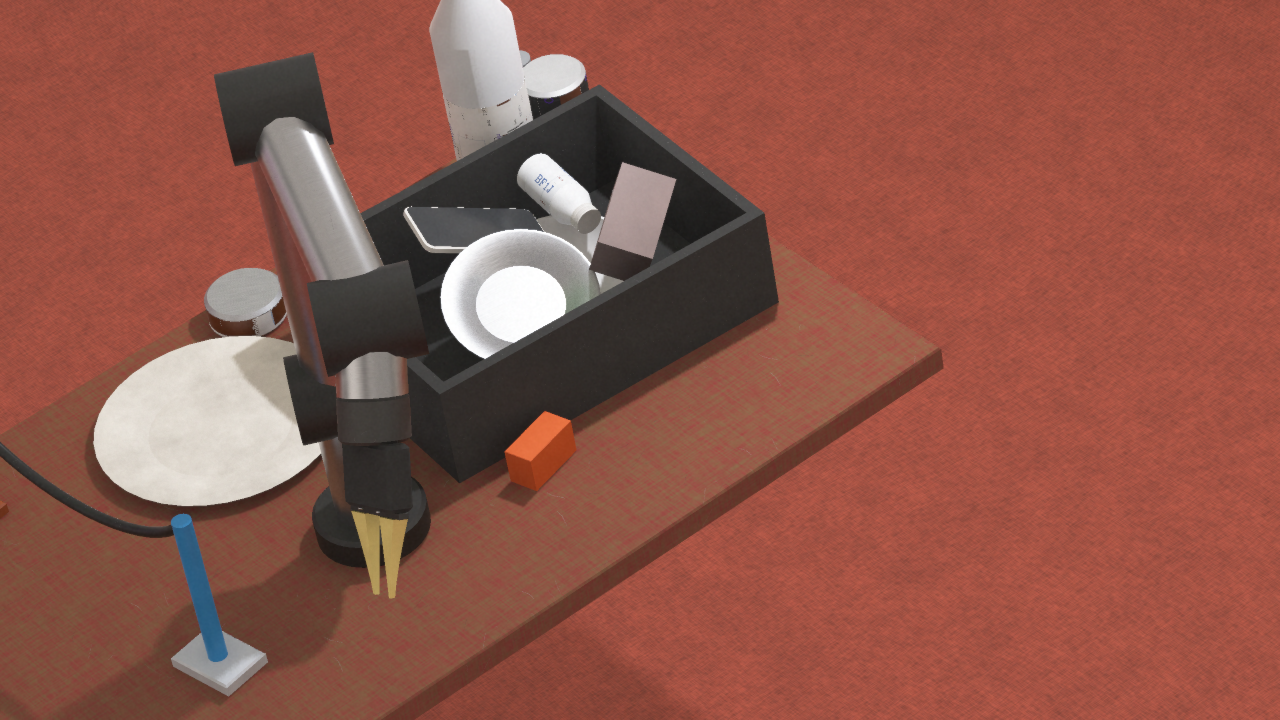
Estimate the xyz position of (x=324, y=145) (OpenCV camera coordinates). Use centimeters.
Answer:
(-29.3, -19.9, 458.9)

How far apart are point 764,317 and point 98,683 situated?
31.39 inches

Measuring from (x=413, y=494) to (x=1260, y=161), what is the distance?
1907 mm

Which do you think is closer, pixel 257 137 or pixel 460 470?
pixel 257 137

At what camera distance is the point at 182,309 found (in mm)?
6544

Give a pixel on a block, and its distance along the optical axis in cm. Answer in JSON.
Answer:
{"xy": [540, 450], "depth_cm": 492.2}

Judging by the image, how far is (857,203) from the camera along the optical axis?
6.512m

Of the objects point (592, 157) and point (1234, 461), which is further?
point (1234, 461)

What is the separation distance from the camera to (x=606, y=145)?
526.1 centimetres

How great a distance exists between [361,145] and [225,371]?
64.95 inches

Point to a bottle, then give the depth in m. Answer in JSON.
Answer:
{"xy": [558, 193], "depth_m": 5.139}

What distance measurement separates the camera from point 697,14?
6.877m

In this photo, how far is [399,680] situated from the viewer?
15.617 ft

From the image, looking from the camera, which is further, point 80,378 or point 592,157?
point 80,378

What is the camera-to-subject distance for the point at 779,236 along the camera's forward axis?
6483 mm

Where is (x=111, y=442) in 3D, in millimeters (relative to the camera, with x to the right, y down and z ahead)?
(-542, 85, 5069)

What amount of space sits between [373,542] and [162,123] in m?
2.381

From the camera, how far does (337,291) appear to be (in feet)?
14.764

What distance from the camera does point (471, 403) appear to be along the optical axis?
491.9 centimetres
